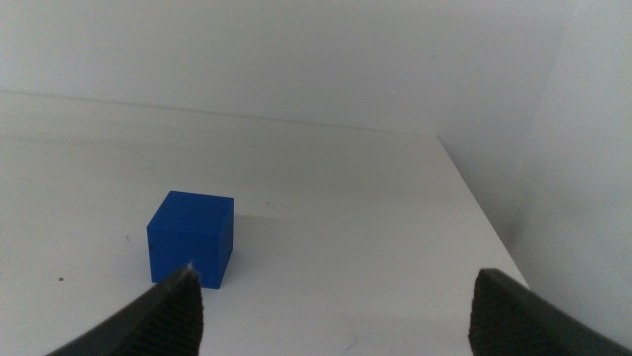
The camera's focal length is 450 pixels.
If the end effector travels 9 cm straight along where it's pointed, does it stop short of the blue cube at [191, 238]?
yes

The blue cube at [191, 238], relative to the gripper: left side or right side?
left

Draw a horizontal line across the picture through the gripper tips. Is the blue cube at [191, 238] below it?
no

